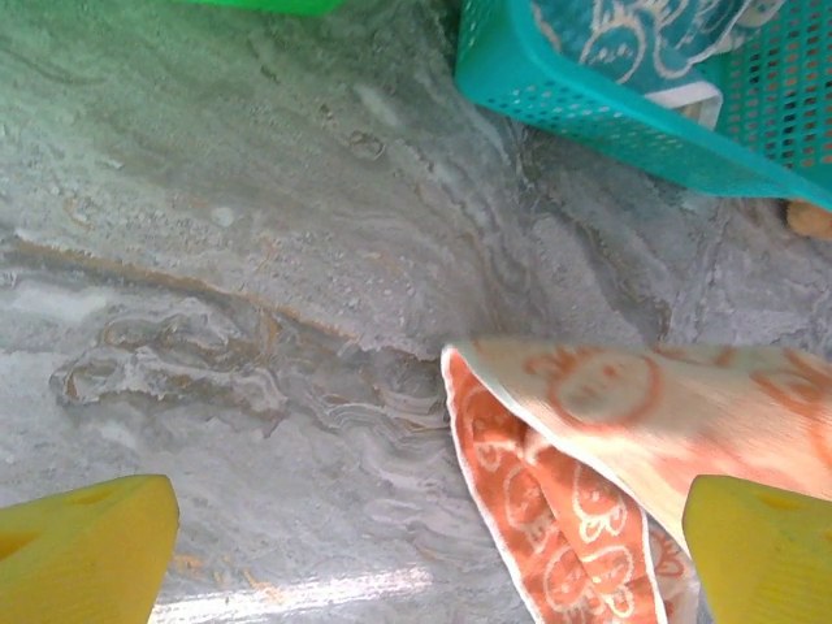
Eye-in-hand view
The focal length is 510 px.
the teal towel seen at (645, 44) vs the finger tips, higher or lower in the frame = higher
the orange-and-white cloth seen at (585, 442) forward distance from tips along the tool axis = 121 mm
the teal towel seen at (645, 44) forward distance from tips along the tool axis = 328 mm
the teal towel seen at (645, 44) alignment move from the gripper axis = 149 mm right; 88 mm up
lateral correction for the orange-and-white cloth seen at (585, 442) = right
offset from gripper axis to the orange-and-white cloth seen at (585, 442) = 74 mm right; 86 mm down
